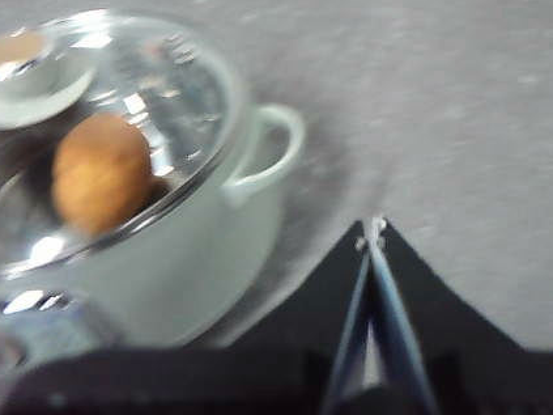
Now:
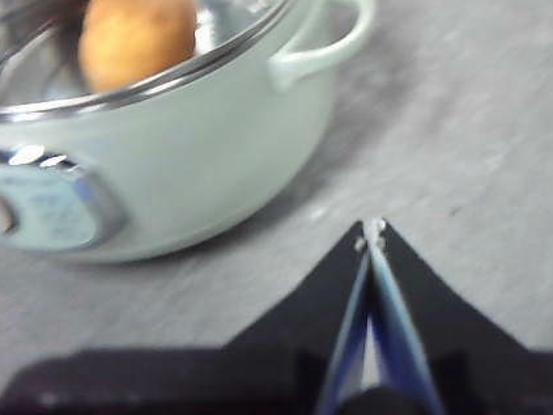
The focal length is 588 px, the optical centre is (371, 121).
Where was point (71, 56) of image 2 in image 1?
[41, 195]
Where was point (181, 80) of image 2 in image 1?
[154, 217]
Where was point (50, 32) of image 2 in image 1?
[17, 176]
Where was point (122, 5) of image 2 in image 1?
[87, 153]
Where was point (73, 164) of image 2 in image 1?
[69, 300]
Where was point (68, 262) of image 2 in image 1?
hidden
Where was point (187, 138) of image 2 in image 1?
[163, 263]
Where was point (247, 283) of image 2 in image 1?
hidden
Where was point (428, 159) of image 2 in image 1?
hidden
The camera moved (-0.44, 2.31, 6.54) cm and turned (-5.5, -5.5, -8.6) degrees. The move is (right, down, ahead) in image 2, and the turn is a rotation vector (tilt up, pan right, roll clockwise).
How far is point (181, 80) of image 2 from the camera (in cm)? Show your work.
In image 1: (154, 217)
Lens distortion: small
With the camera's turn undone = (154, 217) rotated by (5.5, 5.5, 8.6) degrees = (210, 130)
Shift in y = 130 - 80 = 50 px
Pixels from centre = 130 - 121 = 9 px
Depth = (focal length * move down - pixels from centre * move ahead) / shift = (588 * 2.31 - 9 * 6.54) / 50 = (1358.28 - 58.86) / 50 = 1299.42 / 50 = 26.0 cm
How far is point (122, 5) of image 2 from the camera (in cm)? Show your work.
In image 1: (87, 153)
Lens distortion: small
With the camera's turn undone = (87, 153) rotated by (5.5, 5.5, 8.6) degrees = (156, 59)
Shift in y = 59 - 5 = 54 px
Pixels from centre = 59 - 121 = -62 px
Depth = (focal length * move down - pixels from centre * move ahead) / shift = (588 * 2.31 - (-62) * 6.54) / 54 = (1358.28 - (-405.48)) / 54 = 1763.76 / 54 = 32.7 cm
